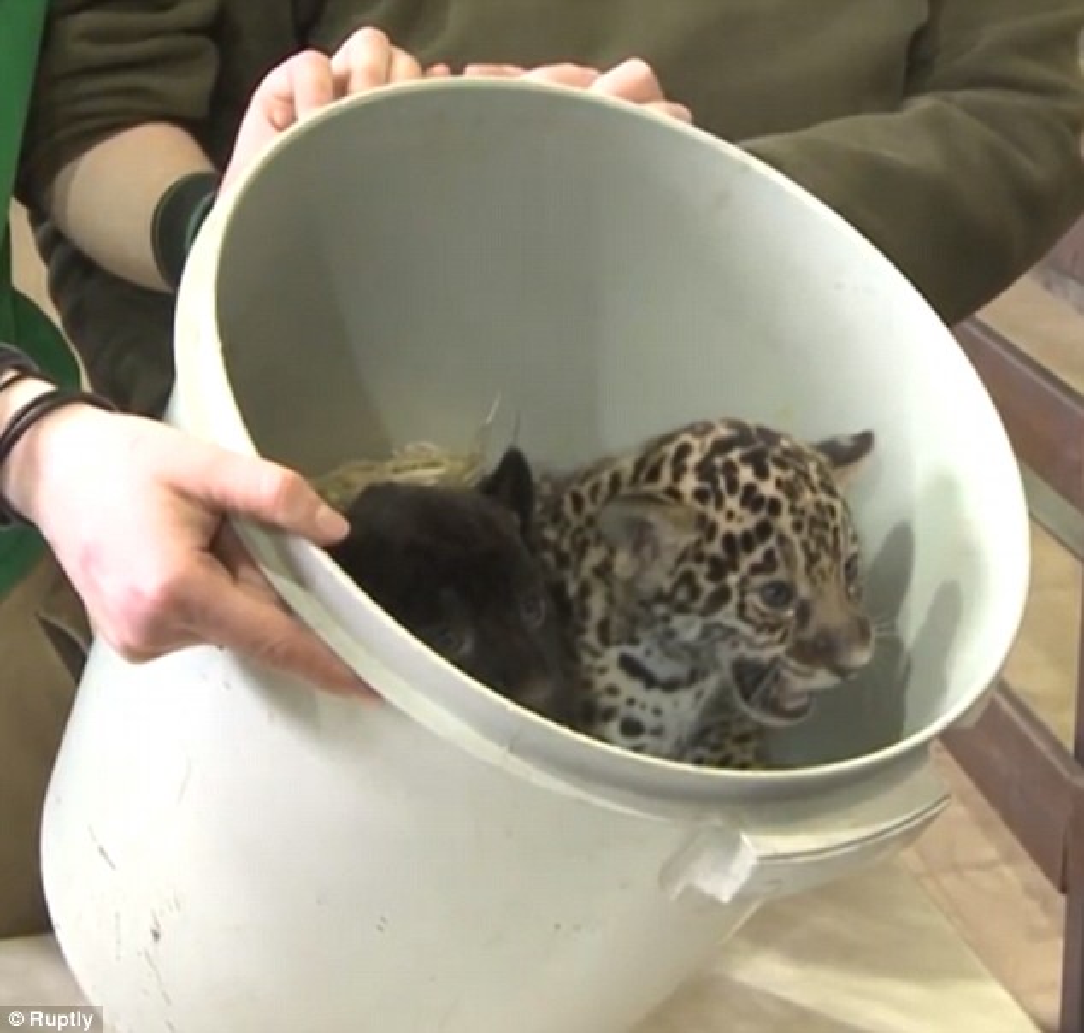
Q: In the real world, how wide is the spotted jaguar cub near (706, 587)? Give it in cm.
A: 16 cm, roughly.
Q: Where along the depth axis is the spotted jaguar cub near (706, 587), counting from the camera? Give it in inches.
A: About 57 in.
